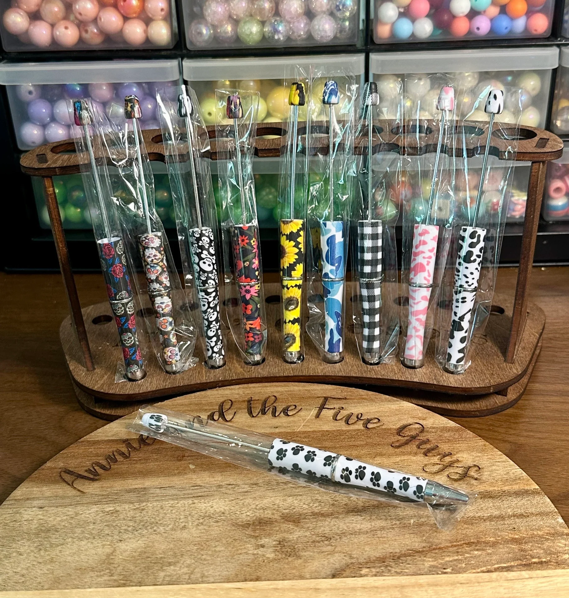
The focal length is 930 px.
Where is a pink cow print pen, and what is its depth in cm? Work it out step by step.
Position in the image: (425, 256)
Edges: (411, 366), (446, 87)
Span in the image = √((446 - 411)² + (366 - 87)²) = 281 px
Real span ≈ 12.9 cm
Distance = focal length · real span / span in the image = 930 · 12.9 / 281 = 42.7 cm
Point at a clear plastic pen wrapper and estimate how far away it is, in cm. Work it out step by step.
Position in the image: (426, 208)
Edges: (416, 366), (435, 74)
Span in the image = √((435 - 416)² + (366 - 74)²) = 293 px
Real span ≈ 13.5 cm
Distance = focal length · real span / span in the image = 930 · 13.5 / 293 = 42.8 cm
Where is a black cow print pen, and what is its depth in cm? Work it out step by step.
Position in the image: (470, 259)
Edges: (453, 371), (496, 89)
Span in the image = √((496 - 453)² + (371 - 89)²) = 285 px
Real span ≈ 13.0 cm
Distance = focal length · real span / span in the image = 930 · 13.0 / 285 = 42.4 cm
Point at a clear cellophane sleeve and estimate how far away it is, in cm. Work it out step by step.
Position in the image: (325, 219)
Edges: (325, 360), (334, 73)
Span in the image = √((334 - 325)² + (360 - 73)²) = 287 px
Real span ≈ 13.3 cm
Distance = focal length · real span / span in the image = 930 · 13.3 / 287 = 43.1 cm
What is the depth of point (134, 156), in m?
0.43
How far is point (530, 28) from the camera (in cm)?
55.1
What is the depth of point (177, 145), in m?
0.43
